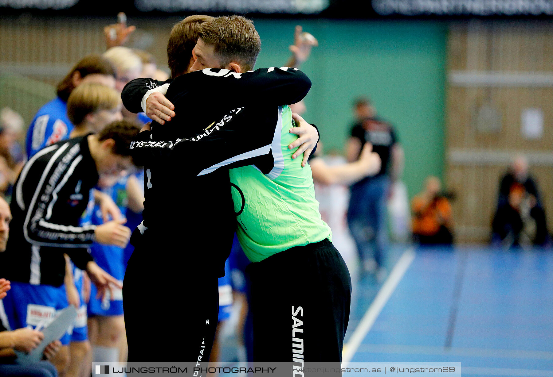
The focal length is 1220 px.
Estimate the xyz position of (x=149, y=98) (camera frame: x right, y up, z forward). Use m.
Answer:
(-0.40, 0.28, 3.85)

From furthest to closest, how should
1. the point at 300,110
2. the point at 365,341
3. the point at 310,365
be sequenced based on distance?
the point at 365,341
the point at 300,110
the point at 310,365

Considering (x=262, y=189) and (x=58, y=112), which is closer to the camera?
(x=262, y=189)

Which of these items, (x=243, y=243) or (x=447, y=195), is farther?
(x=447, y=195)

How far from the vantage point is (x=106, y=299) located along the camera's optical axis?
7.16 metres

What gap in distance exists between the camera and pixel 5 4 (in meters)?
18.7

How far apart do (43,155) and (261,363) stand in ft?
6.77

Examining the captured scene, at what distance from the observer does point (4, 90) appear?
2311 cm

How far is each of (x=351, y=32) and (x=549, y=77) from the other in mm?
4433

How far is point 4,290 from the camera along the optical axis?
15.6 ft

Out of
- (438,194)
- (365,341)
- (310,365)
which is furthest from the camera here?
(438,194)

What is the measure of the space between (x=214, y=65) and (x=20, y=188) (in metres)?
1.99

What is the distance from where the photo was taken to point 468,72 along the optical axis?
87.4 feet

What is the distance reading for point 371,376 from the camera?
7.67m

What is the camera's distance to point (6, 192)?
32.9 ft

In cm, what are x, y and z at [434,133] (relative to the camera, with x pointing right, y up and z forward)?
(350, 122, 2720)

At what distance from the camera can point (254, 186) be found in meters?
3.79

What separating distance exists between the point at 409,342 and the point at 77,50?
19218 mm

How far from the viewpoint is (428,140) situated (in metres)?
27.2

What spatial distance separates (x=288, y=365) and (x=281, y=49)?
23.9m

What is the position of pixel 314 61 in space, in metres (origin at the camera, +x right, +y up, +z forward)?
(0.86, 2.84, 27.39)

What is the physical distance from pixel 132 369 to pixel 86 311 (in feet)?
10.6

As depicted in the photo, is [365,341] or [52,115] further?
[365,341]
